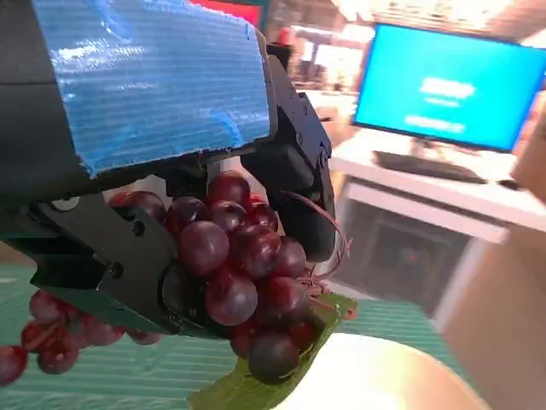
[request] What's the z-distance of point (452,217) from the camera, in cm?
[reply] 109.7
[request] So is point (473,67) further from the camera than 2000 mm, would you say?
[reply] No.
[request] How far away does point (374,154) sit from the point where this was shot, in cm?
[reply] 132.5
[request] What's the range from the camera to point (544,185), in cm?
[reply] 300.7
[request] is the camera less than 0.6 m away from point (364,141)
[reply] No.
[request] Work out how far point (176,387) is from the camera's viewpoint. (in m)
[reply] 0.318
